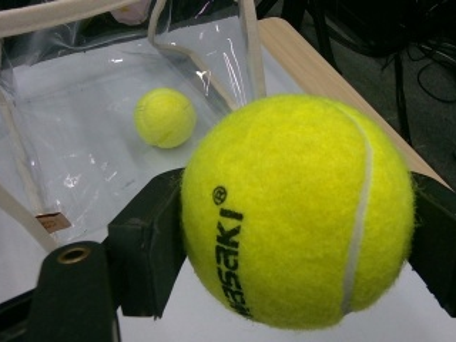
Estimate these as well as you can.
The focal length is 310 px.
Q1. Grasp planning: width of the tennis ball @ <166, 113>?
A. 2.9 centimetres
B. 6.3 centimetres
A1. B. 6.3 centimetres

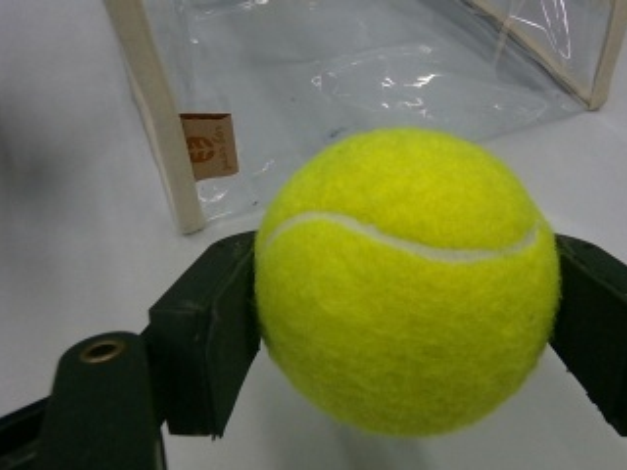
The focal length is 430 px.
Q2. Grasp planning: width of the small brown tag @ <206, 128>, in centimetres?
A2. 1.6 centimetres

